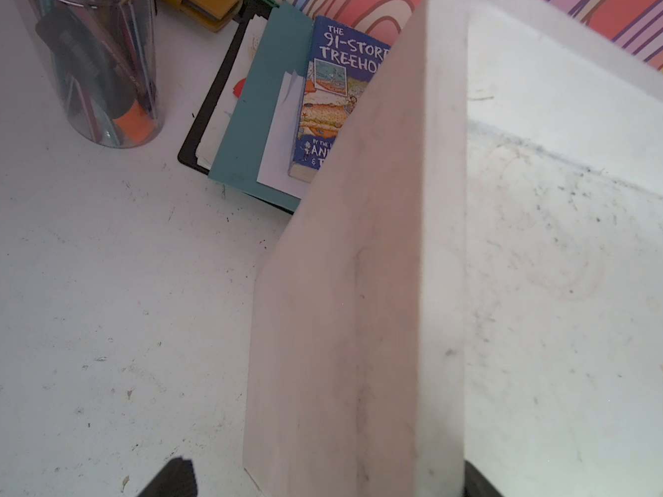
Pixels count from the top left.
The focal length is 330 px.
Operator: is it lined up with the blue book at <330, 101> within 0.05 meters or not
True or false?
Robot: False
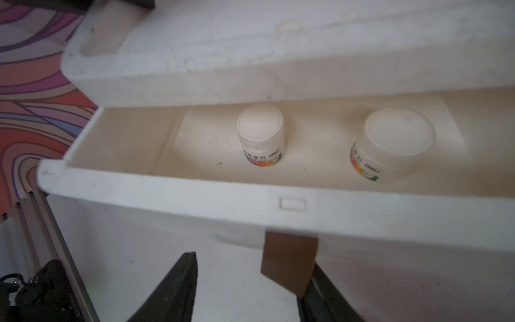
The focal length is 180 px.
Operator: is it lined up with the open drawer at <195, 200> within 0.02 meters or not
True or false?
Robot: False
